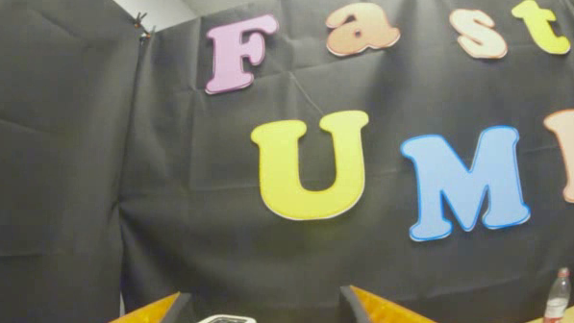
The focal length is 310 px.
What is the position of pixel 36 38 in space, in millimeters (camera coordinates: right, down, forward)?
(-812, -465, 682)

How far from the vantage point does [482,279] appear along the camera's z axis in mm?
680

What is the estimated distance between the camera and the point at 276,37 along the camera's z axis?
110.0 centimetres

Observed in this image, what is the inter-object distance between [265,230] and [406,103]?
615 millimetres

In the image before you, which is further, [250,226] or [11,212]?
[250,226]

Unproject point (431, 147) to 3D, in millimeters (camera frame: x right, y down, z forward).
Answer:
(426, -45, 836)

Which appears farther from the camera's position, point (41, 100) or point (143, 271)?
point (143, 271)

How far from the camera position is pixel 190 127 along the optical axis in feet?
3.48

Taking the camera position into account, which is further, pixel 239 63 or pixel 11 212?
pixel 239 63

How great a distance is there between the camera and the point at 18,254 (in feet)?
1.79

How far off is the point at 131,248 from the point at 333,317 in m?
0.72

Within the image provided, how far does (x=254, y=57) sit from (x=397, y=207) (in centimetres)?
77.7

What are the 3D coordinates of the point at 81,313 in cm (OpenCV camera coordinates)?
(-61.3, 53.7, 67.4)

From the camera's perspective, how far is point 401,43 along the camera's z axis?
95.0 centimetres

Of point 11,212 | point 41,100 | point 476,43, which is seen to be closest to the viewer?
point 11,212

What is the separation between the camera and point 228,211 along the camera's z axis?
3.062ft

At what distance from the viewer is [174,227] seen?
95.7 centimetres

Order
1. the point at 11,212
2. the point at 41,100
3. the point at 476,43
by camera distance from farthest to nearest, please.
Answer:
the point at 476,43 > the point at 41,100 > the point at 11,212

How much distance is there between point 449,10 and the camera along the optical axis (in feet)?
3.08

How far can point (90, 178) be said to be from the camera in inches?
34.45

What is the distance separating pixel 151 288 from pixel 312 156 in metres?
0.75

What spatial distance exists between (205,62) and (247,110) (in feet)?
1.12

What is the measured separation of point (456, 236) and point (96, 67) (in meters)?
1.39
